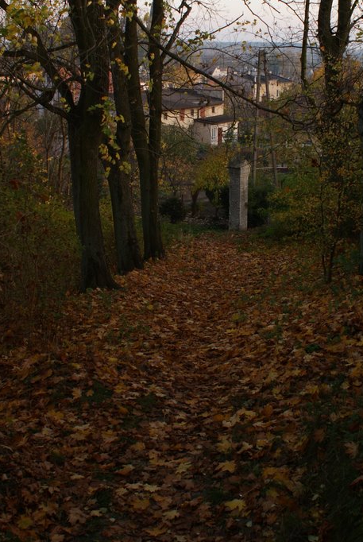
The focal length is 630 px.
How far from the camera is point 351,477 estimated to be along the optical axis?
4731 mm

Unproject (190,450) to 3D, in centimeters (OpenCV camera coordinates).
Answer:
(9, 176, 635)

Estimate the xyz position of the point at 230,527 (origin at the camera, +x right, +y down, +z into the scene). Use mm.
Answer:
(381, 1954, 4969)

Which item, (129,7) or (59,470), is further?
(129,7)

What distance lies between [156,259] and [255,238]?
6805mm

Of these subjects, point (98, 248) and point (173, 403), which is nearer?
point (173, 403)

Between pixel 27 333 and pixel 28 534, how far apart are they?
157 inches

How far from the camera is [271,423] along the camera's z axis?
20.7 ft

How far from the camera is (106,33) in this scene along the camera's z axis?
9959mm

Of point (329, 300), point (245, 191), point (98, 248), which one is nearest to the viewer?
point (329, 300)

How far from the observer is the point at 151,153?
18.6 meters

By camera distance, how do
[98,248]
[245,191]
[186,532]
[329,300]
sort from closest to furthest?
[186,532] → [329,300] → [98,248] → [245,191]

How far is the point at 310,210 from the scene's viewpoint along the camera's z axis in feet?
46.1

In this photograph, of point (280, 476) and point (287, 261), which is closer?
point (280, 476)

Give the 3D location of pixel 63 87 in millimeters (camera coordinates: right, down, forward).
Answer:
(-2105, -3293, 11147)

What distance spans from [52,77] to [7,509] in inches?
291

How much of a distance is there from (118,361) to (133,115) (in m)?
10.2

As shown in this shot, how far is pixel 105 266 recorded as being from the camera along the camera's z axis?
12.5 meters

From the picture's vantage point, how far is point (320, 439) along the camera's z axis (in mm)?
5436

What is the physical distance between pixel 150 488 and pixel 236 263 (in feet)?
44.7

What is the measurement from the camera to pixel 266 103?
58.5 feet

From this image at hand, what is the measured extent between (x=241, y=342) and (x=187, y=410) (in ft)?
7.83

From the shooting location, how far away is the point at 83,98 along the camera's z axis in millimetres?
11163
